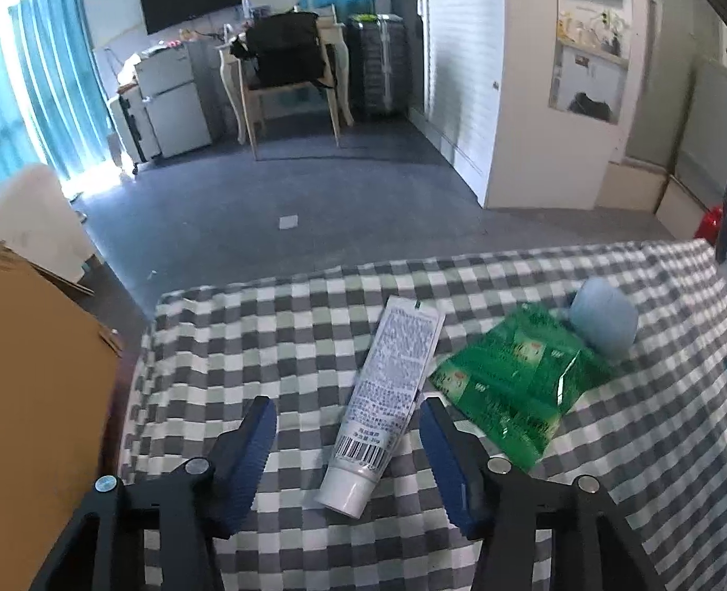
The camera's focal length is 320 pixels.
Query: How far does the pale blue rounded case near (603,322) lie from the point of view of this shot in centimetres? Format: JSON
Result: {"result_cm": 14.7}
Query: Would the checked tablecloth near (305,581) be farther from the viewpoint than the green foil packet near (516,382)? Format: JSON
Result: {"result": false}
Query: I need to know which is nearer the camera, the spot at (362,118) or the spot at (550,399). Format: JSON
Result: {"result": "spot at (550,399)"}
Query: Could you estimate how far the spot at (286,484) is from the camera in centimetres? Format: JSON
Result: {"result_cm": 11.9}
